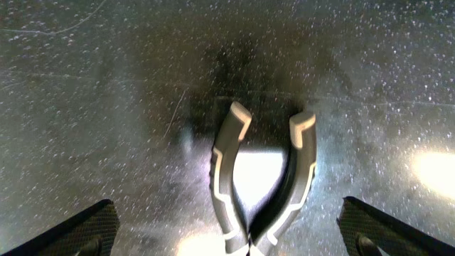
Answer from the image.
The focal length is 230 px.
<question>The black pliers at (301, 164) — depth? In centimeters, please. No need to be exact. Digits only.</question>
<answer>12</answer>
